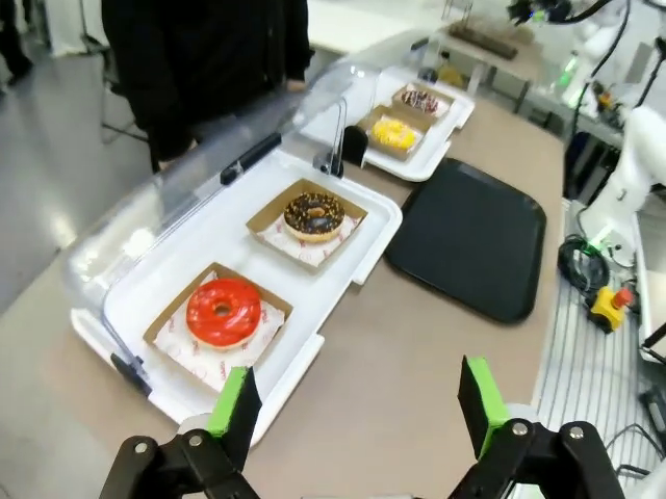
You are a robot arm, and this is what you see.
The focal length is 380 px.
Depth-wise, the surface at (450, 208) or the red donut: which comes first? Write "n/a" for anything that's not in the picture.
red donut

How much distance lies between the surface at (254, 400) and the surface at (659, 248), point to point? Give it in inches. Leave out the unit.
46.9

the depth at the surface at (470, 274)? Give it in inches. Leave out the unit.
22.7

